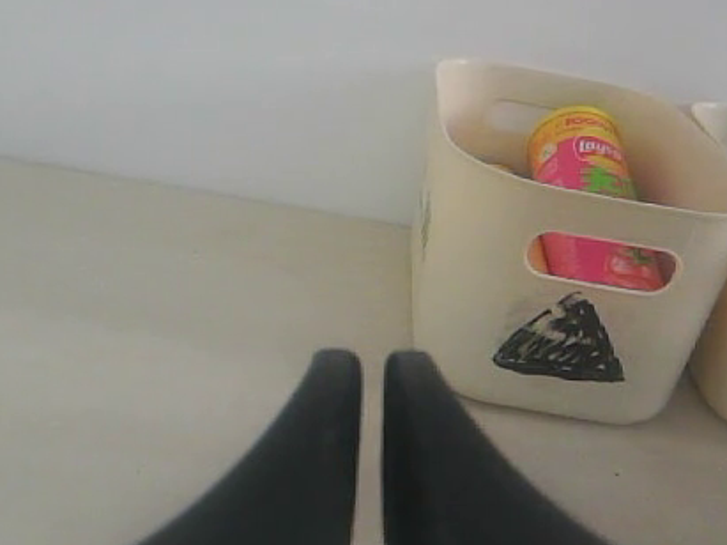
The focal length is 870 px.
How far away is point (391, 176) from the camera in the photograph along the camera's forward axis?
671mm

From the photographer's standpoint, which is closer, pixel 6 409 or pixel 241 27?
pixel 6 409

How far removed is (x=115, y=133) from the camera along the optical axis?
2.165ft

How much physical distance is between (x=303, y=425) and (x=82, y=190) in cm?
59.7

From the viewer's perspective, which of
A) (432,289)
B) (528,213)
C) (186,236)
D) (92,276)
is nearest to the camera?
(528,213)

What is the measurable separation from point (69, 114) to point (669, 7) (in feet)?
1.458

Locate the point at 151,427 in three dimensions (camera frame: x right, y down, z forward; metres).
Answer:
(-0.102, 0.074, 0.429)

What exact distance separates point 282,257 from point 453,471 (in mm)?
527

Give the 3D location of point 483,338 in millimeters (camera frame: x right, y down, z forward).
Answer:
(64, 35, 468)

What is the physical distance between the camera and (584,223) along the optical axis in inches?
16.63

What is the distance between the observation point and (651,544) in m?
0.415

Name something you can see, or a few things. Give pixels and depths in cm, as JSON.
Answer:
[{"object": "pink cylinder", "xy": [581, 153], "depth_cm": 58.0}]

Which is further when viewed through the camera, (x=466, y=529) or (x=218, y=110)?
(x=218, y=110)

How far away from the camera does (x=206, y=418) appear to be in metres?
0.441

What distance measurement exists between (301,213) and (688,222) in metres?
0.331

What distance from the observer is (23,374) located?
0.449m

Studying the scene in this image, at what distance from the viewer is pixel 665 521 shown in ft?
1.413

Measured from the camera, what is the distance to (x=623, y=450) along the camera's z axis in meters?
0.476
